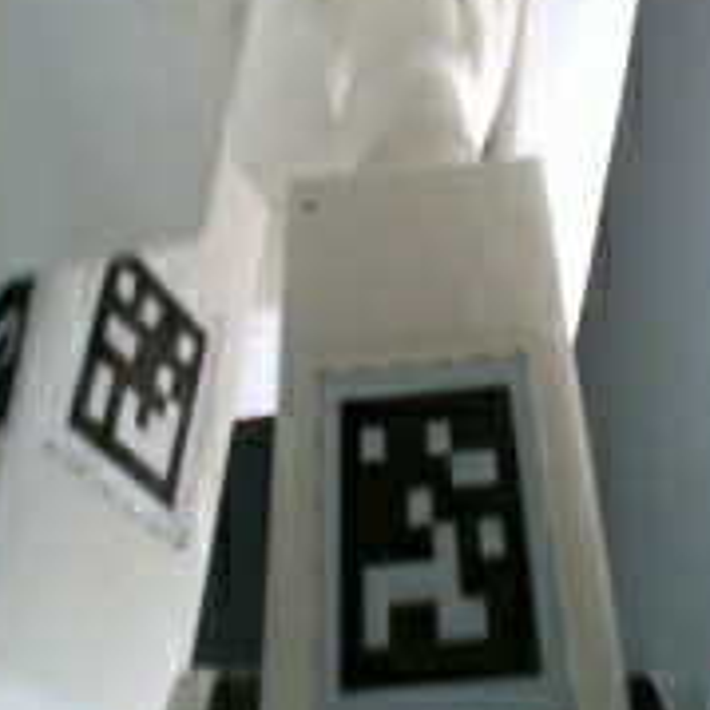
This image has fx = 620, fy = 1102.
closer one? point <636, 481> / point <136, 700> point <136, 700>
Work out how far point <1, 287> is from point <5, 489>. ~30 mm
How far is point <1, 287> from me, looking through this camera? ~112 mm
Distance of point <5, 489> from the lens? ~90 mm
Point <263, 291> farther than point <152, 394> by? ~44 mm
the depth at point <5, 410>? ~95 mm
